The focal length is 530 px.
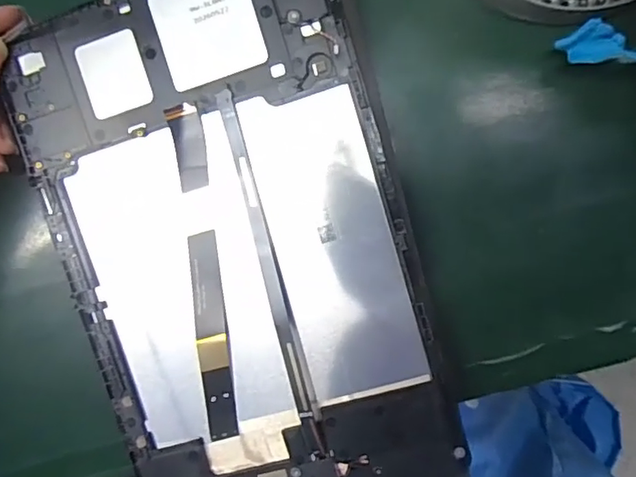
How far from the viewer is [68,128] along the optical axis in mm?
225

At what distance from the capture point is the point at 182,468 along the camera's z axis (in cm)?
23.7

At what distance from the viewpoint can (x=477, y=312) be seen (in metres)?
0.247

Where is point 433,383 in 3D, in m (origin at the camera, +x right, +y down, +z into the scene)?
(0.049, 0.063, 0.230)

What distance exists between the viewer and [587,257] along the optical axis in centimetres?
24.6

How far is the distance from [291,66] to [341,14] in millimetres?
29

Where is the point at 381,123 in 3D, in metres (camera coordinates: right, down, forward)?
(0.026, -0.048, 0.224)

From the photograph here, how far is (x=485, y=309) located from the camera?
0.247 metres

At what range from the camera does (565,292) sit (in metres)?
0.248

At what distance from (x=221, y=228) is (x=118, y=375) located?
0.083 meters

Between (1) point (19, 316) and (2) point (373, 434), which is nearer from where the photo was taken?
(2) point (373, 434)

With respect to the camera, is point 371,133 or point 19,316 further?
point 19,316

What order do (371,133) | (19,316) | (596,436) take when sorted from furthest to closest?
(596,436) → (19,316) → (371,133)

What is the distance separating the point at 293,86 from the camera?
0.714ft

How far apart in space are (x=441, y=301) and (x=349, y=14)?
129mm

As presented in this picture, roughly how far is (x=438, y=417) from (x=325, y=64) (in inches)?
6.11

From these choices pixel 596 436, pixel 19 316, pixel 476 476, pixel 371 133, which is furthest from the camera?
pixel 596 436

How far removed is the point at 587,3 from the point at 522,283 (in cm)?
11.9

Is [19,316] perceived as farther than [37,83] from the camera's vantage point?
Yes

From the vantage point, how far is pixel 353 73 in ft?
0.715

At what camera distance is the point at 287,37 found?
21.7 cm

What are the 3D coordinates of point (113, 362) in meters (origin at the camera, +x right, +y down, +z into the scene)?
(-0.094, 0.057, 0.235)

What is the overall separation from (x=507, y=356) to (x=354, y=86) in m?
0.141
